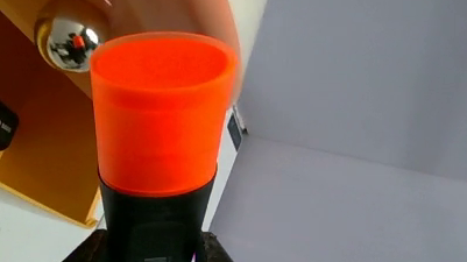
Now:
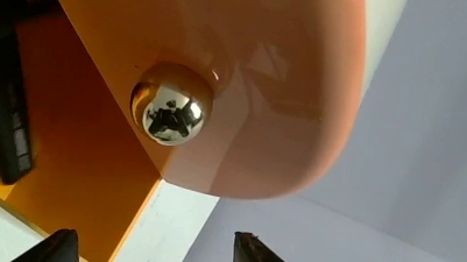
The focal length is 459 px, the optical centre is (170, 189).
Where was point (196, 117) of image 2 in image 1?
[93, 40]
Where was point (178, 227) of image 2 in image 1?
hidden
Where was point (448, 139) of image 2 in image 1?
[442, 56]
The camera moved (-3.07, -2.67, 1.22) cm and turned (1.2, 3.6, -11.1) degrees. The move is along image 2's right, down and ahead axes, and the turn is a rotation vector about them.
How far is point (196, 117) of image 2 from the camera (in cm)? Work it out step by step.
Match in image 1: (93, 40)
Lens distortion: small
Corrected for the turn = (93, 40) rotated by (-1.2, -3.6, 11.1) degrees = (93, 34)
Shift in x = 93 − 196 = -103 px
Pixels from centre = 93 − 170 = -77 px
Depth = (focal length × move right − pixels from centre × move ahead) ÷ shift = (459 × (-3.07) − (-77) × 1.22) ÷ (-103) = (-1409.13 − (-93.94)) ÷ (-103) = -1315.19 ÷ (-103) = 12.8 cm
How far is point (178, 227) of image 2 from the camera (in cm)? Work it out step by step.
Match in image 1: hidden, so can't triangulate
Estimated depth ≈ 82.1 cm
